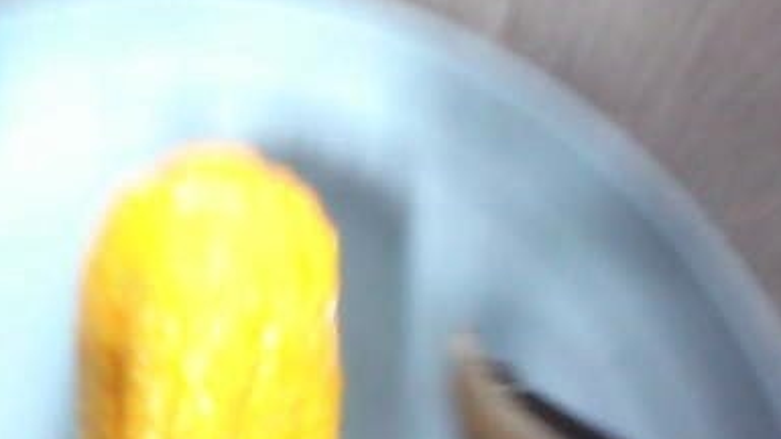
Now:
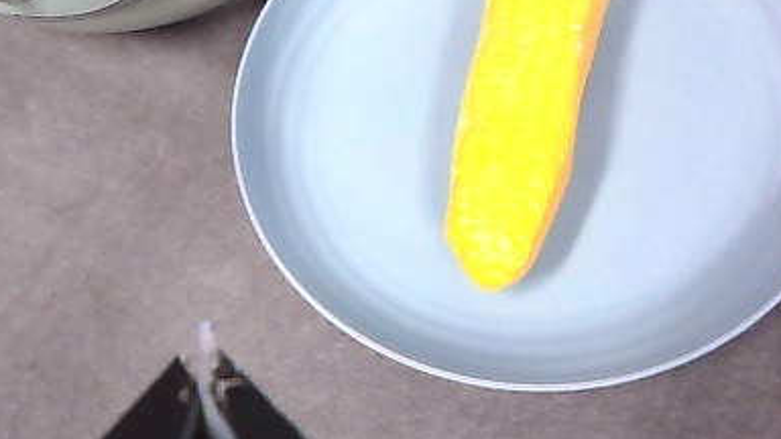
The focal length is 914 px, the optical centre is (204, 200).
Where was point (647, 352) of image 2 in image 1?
out of view
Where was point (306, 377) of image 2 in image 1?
out of view
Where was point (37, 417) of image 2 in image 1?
out of view
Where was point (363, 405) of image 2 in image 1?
out of view
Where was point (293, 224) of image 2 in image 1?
out of view
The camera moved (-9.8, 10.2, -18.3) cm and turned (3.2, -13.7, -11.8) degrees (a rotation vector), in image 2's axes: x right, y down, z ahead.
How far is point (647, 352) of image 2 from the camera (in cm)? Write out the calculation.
Same point in image 1: out of view, so can't triangulate
Depth ≈ 28.1 cm
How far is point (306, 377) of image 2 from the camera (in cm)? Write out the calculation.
Same point in image 1: out of view, so can't triangulate
Depth ≈ 32.3 cm
